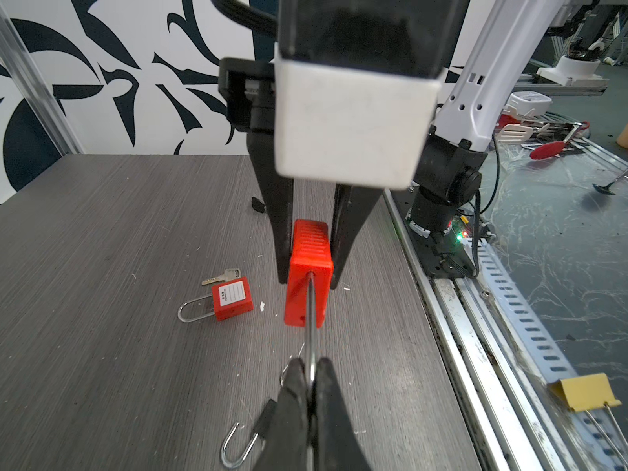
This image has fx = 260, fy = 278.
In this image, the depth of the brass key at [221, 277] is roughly 37.1 cm.
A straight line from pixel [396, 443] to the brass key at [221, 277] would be 26.9 cm long.
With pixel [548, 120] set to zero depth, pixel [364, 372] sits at -43.5 cm.
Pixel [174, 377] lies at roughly 28.2 cm from the camera.
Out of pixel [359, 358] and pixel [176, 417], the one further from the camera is pixel [359, 358].
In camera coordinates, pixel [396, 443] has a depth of 25.4 cm.
